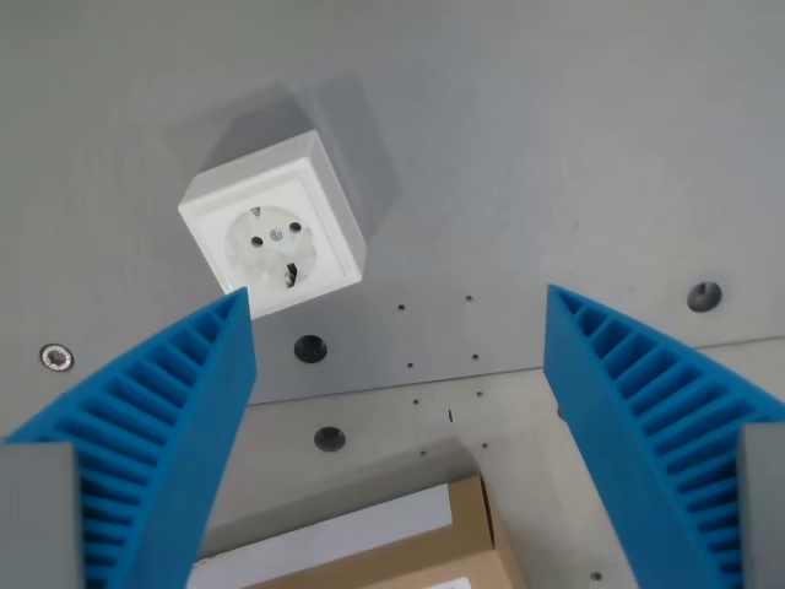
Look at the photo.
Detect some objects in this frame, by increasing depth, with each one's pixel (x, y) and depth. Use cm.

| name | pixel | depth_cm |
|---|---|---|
| white power socket | [277, 222] | 33.4 |
| brown cardboard box | [475, 551] | 38.7 |

